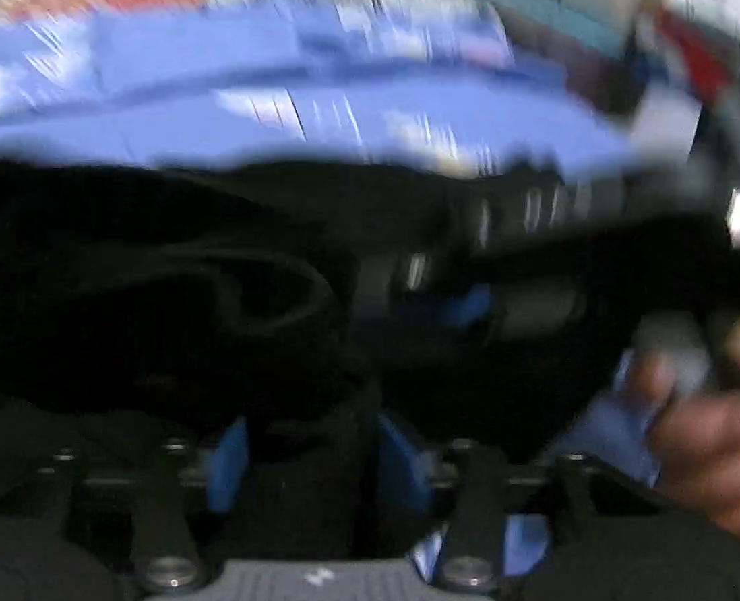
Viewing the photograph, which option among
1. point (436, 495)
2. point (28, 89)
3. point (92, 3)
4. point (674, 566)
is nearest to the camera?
point (674, 566)

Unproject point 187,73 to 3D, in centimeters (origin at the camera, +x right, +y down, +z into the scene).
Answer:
(-18.6, -24.0, 46.3)

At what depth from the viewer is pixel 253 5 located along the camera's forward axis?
54.6 centimetres

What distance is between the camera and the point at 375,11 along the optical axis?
68.8 cm

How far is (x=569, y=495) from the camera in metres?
0.08

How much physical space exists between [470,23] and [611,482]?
854 mm

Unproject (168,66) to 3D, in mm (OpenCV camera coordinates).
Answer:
(-206, -248, 456)

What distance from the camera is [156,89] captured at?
0.44 meters

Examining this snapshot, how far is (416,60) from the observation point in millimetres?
653

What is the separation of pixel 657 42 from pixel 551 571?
0.85 meters

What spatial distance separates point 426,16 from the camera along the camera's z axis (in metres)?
0.73

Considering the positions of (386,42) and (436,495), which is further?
(386,42)

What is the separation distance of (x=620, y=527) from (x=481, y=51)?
0.76 metres

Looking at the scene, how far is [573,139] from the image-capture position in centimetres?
57.9

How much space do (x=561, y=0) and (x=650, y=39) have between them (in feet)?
0.59

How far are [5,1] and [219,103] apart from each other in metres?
0.33

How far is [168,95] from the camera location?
0.45 m

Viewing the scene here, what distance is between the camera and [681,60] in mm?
607

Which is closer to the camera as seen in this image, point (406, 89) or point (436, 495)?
point (436, 495)

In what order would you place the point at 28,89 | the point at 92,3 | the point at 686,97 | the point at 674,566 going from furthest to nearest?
1. the point at 686,97
2. the point at 92,3
3. the point at 28,89
4. the point at 674,566

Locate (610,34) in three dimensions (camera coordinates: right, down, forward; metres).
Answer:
(0.413, -0.440, 0.685)

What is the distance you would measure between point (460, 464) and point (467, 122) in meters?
0.51

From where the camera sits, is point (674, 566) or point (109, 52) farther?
point (109, 52)
